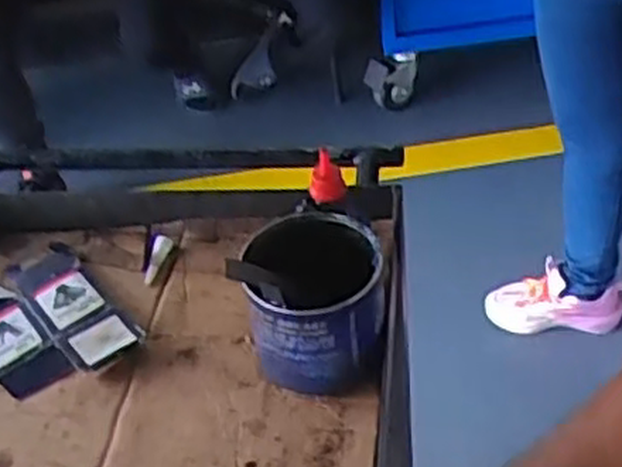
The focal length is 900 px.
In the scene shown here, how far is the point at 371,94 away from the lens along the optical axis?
2.309 meters

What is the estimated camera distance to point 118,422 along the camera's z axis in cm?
67.8

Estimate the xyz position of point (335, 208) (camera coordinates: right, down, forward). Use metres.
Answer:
(0.018, -0.018, 0.668)

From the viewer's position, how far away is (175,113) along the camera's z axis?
2.351 meters

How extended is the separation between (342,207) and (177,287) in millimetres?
182

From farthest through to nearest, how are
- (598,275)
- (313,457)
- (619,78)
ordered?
(598,275) → (619,78) → (313,457)

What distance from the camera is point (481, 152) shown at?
6.839ft

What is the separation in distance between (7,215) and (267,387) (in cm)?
31.9

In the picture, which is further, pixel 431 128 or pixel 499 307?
pixel 431 128

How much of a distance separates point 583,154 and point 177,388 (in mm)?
956

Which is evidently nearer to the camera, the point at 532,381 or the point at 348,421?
the point at 348,421

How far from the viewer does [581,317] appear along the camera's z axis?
170.2 centimetres

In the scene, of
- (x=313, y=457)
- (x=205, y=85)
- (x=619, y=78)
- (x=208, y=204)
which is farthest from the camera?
(x=205, y=85)

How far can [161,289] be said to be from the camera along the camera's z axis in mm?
774

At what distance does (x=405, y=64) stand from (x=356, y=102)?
6.86 inches

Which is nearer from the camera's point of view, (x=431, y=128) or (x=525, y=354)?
(x=525, y=354)

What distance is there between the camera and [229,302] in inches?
29.21

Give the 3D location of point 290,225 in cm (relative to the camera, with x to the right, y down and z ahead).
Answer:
(-1.5, -0.6, 67.4)

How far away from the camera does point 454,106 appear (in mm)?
2388

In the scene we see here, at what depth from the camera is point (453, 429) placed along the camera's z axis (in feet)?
5.800

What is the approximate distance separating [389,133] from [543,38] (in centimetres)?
117.8

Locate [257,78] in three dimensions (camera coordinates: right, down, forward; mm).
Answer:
(-136, -398, 2324)

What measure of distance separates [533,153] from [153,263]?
1.487 meters
